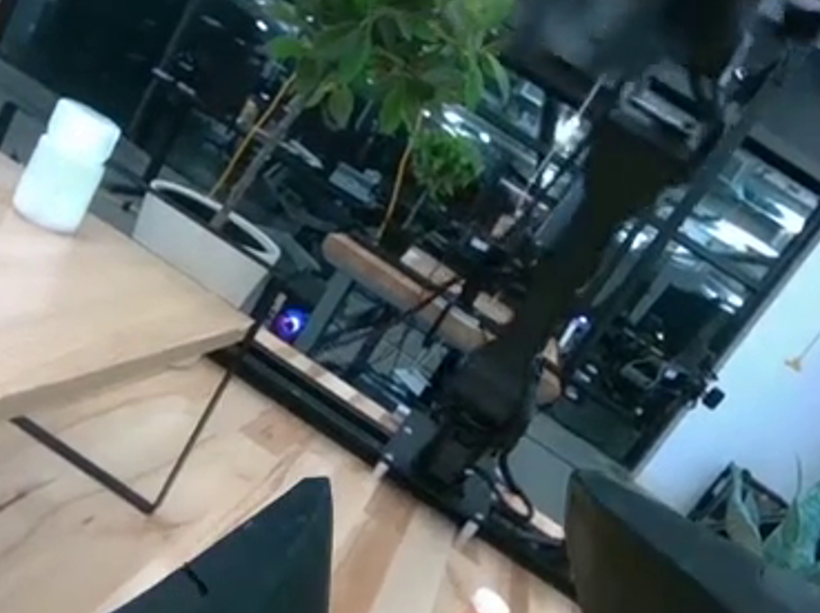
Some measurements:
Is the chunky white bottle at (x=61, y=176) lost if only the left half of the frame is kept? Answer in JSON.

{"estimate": "no"}

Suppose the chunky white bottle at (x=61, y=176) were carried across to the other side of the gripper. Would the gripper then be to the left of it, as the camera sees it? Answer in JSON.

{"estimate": "yes"}

